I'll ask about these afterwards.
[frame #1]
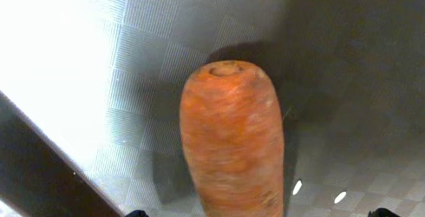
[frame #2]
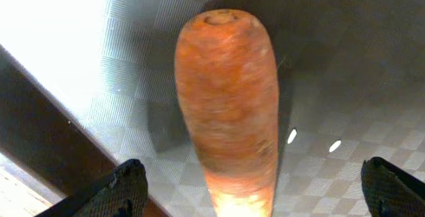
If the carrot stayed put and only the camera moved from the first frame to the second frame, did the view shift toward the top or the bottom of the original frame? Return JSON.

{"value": "the bottom"}

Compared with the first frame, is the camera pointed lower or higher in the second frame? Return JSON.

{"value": "lower"}

